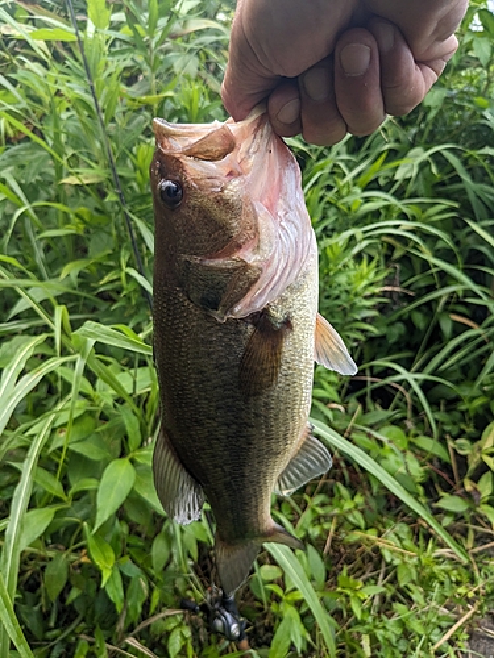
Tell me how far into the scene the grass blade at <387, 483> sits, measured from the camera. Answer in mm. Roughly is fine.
663mm

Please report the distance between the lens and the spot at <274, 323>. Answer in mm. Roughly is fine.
500mm

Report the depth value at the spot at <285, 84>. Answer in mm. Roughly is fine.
471mm

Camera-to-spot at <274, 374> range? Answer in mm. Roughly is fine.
505mm

